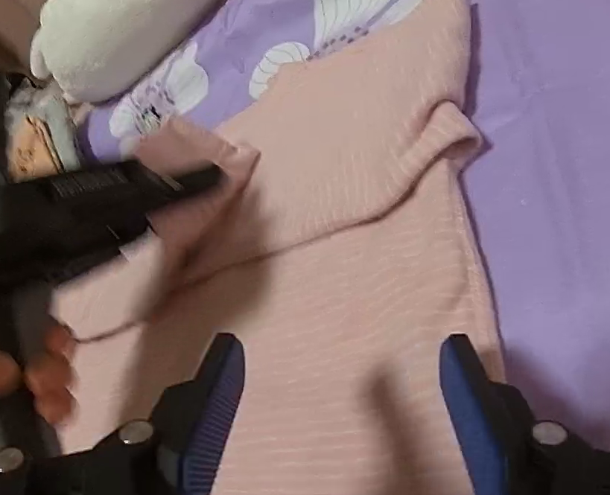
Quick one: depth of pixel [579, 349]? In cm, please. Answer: About 11.3 cm
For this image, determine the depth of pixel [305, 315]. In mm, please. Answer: About 200 mm
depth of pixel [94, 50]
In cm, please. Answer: About 47.4 cm
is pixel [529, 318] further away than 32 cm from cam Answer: No
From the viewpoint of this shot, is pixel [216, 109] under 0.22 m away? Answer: No
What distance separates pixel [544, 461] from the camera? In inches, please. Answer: About 2.7 in
